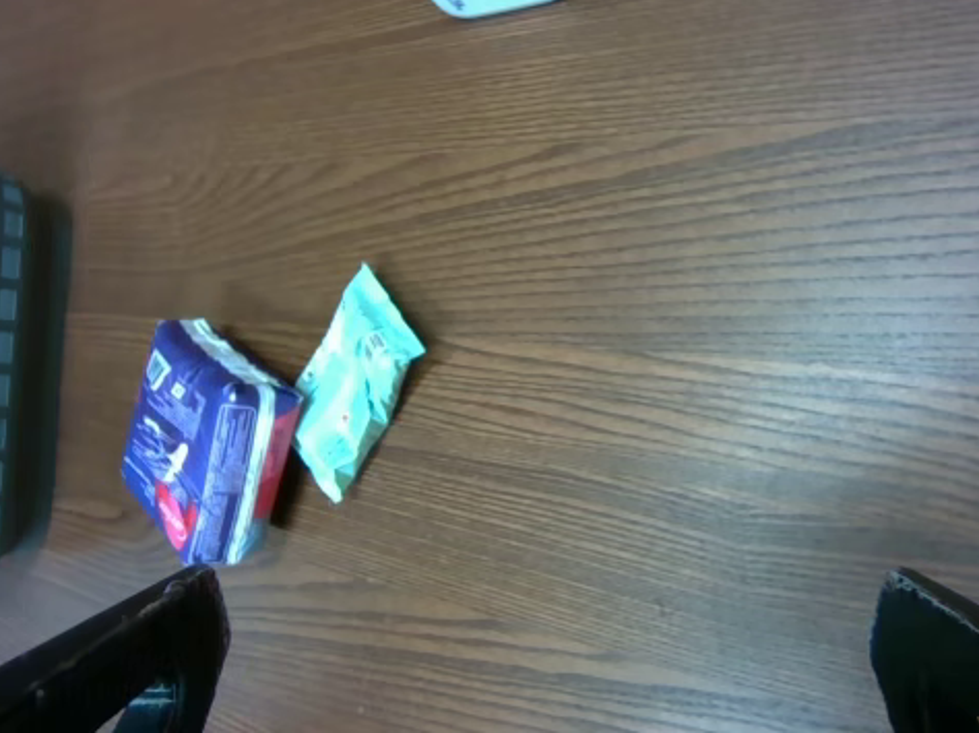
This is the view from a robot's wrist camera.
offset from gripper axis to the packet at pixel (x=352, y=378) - 0.123 metres left, 0.115 metres down
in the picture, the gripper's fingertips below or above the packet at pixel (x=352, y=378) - below
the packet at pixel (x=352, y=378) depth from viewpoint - 0.420 metres
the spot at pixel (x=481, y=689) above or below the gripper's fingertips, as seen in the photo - below
